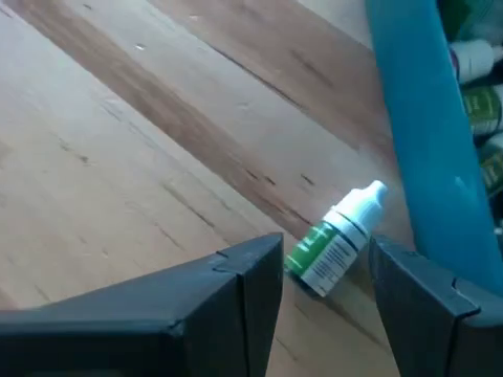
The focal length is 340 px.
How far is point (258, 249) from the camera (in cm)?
8.8
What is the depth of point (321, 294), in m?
0.119
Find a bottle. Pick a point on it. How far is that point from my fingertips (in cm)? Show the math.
Where the fingertips would meet: at (331, 246), depth ≈ 10.9 cm
Bottle: at (321, 258), depth ≈ 11.7 cm
Ahead = object depth − fingertip depth = 11.7 − 10.9 = 0.8 cm
Right of the fingertips ≈ -0.3 cm
Down from the fingertips ≈ 0.5 cm
Total distance = √(ahead² + right² + down²) = √(0.8² + (-0.3)² + 0.5²) = 1.0 cm
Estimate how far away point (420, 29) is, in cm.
10.0
